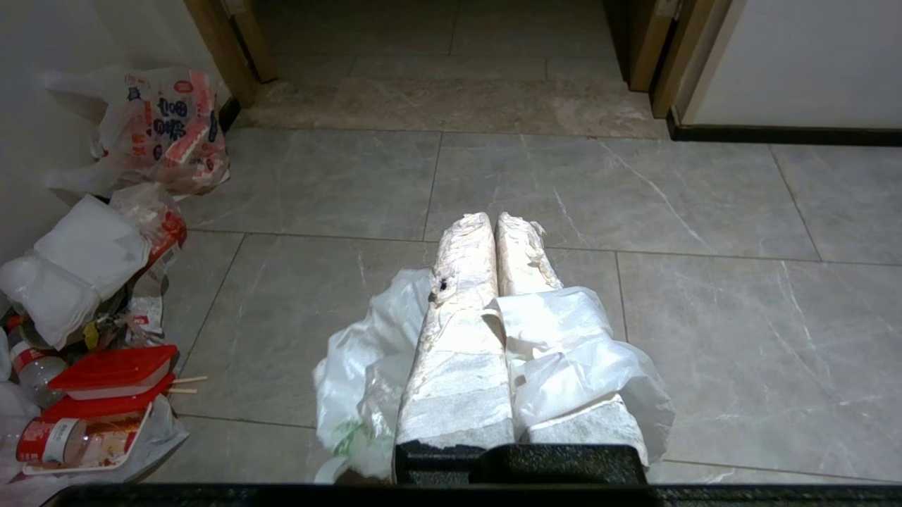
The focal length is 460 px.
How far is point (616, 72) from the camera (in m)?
1.31
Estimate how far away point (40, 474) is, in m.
0.68
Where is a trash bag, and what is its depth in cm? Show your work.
Position in the image: (158, 143)
Edges: (135, 71), (137, 182)
Span in pixels = √((137 - 135)² + (182 - 71)²) = 111 px
Real span ≈ 24.3 cm
Distance = focal length × real span / span in pixels = 460 × 24.3 / 111 = 100.7 cm
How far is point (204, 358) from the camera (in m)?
0.84
